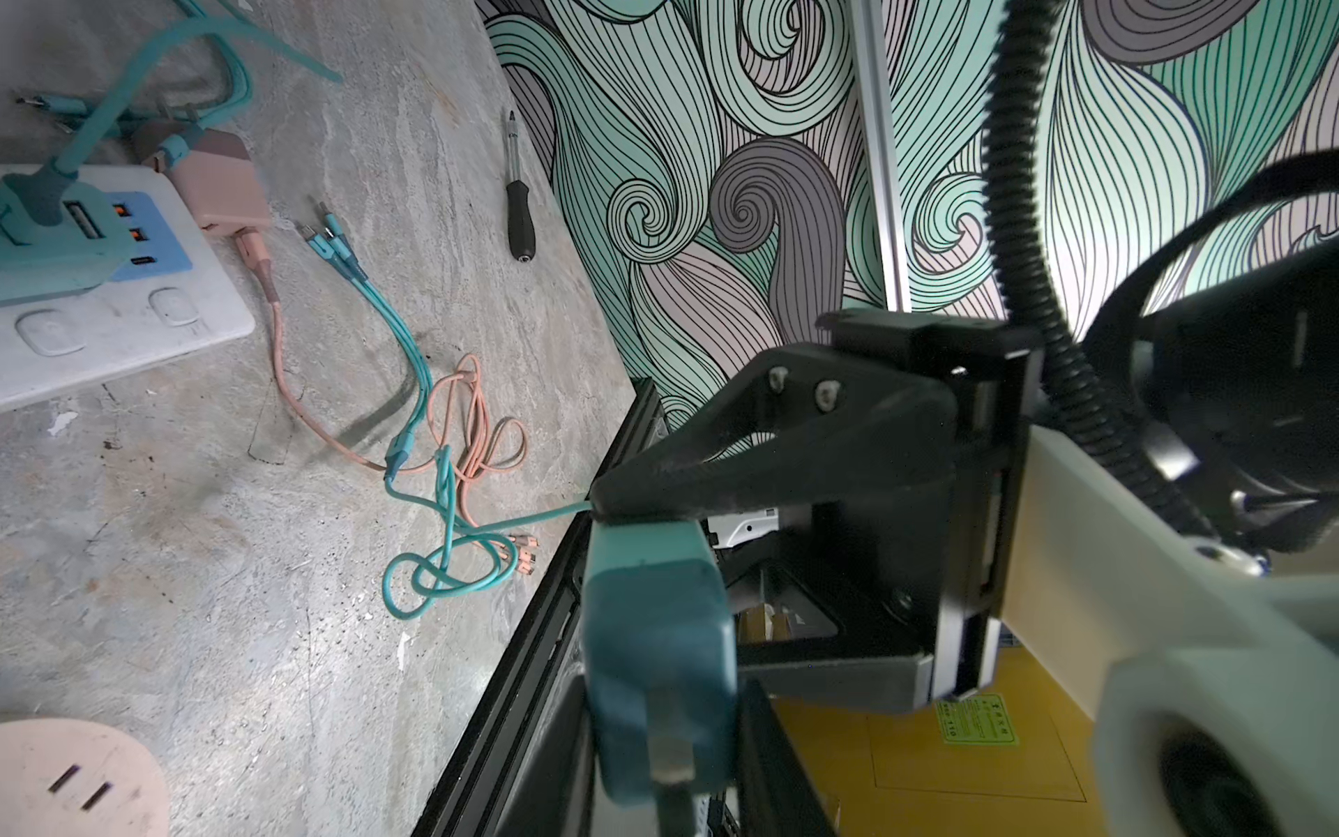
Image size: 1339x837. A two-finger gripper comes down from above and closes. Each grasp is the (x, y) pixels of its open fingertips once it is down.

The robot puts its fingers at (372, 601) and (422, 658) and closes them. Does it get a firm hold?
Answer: No

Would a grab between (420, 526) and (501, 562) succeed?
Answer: No

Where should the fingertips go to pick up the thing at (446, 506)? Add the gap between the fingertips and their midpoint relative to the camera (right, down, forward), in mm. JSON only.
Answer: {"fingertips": [[432, 512], [469, 605]], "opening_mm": 73, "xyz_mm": [-154, 90, 348]}

